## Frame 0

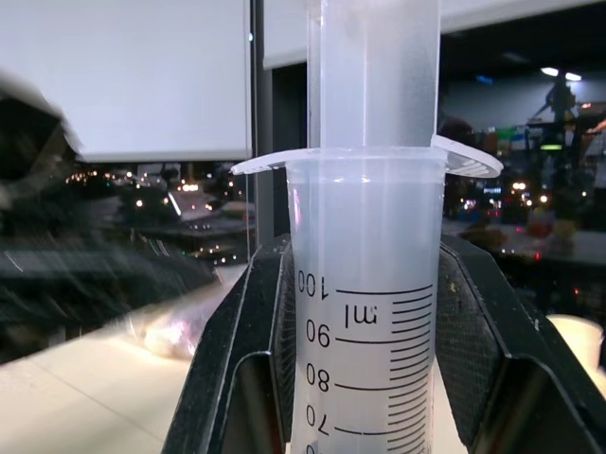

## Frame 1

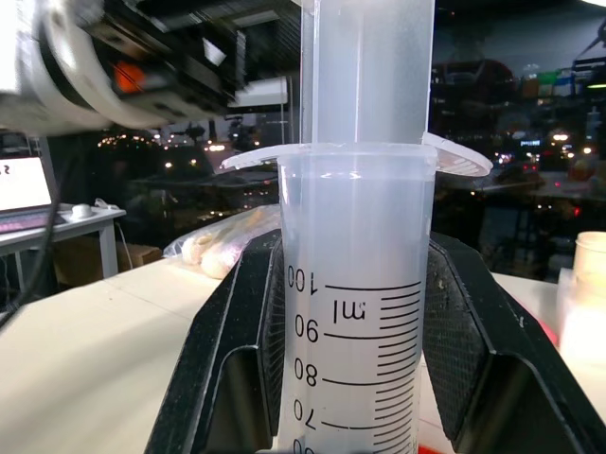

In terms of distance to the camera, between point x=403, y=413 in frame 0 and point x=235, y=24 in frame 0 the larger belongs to point x=235, y=24 in frame 0.
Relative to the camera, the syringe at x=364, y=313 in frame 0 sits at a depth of 7.3 cm.
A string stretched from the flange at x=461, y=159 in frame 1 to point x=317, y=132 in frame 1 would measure 3.2 cm.
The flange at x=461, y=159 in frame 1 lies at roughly 8.1 cm from the camera.
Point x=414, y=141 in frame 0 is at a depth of 7.5 cm.
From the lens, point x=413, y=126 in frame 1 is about 7.9 cm away.
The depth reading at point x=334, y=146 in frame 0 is 7.7 cm.
